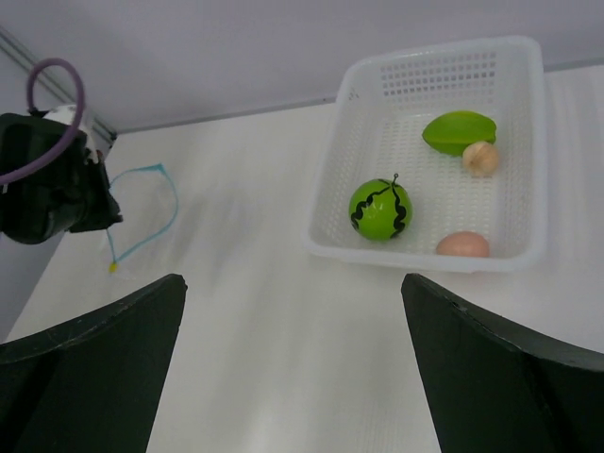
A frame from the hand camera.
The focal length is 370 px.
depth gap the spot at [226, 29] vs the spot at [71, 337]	56 cm
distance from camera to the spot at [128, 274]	68 cm
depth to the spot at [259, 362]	50 cm
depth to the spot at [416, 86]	58 cm
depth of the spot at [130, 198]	80 cm
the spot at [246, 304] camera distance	56 cm
